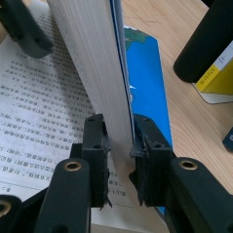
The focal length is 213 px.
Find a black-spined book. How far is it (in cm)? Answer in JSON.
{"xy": [229, 32], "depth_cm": 23.8}
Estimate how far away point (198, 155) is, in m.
0.221
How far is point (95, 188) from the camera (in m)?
0.077
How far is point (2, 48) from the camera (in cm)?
20.6
